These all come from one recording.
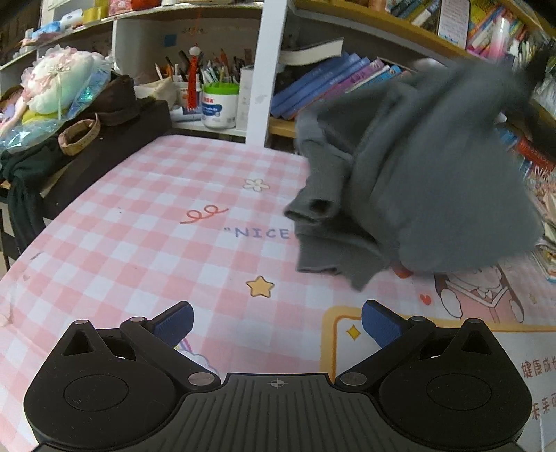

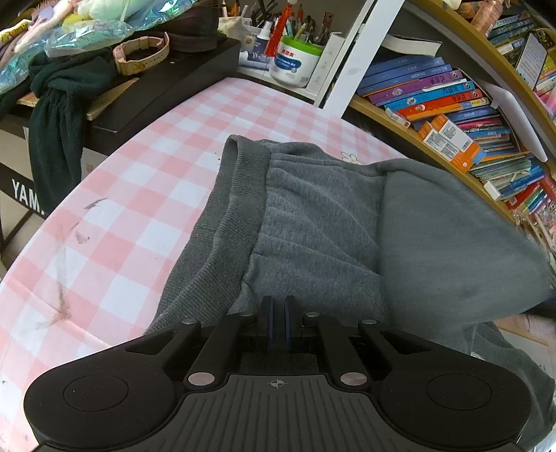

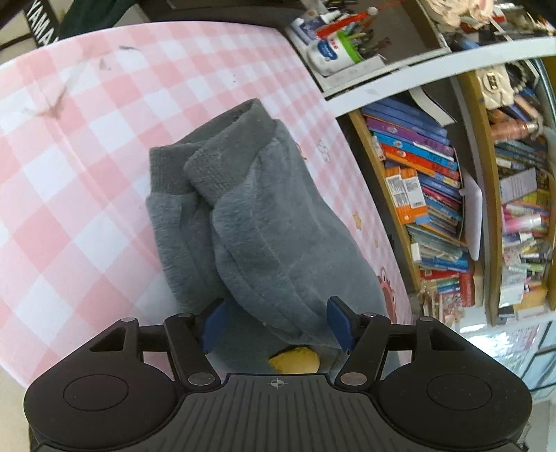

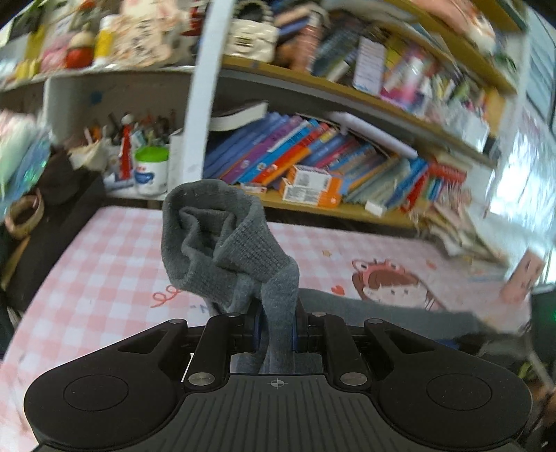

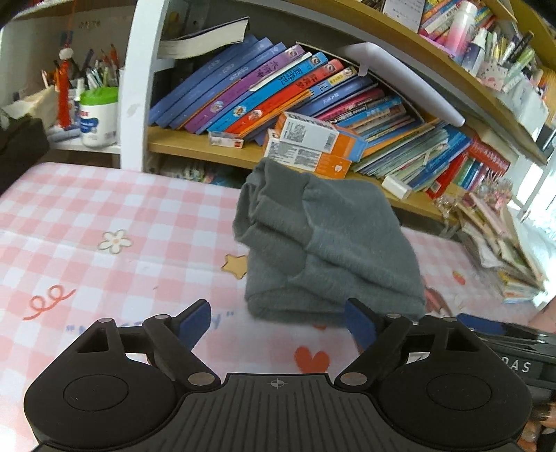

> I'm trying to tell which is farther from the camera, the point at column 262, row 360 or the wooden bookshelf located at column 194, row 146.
wooden bookshelf located at column 194, row 146
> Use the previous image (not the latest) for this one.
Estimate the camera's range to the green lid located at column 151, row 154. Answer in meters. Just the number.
0.520
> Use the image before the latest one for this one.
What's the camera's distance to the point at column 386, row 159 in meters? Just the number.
0.643
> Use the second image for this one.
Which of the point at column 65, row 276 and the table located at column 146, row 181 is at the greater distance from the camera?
table located at column 146, row 181
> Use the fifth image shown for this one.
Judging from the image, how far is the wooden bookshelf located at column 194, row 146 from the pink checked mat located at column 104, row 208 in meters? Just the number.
0.172
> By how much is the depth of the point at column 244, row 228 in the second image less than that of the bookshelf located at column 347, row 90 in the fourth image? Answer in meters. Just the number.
0.294
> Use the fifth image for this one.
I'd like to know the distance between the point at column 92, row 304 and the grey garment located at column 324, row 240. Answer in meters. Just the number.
0.216
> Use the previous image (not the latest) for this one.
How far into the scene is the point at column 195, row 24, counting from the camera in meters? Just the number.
0.360
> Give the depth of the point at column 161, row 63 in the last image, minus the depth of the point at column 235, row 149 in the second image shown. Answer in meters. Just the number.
0.067
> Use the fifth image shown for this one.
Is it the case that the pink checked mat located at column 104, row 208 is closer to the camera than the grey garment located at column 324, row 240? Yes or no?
No.
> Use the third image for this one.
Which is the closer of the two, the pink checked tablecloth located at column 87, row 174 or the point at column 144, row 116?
pink checked tablecloth located at column 87, row 174
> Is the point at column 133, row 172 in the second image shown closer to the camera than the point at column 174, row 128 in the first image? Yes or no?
Yes.
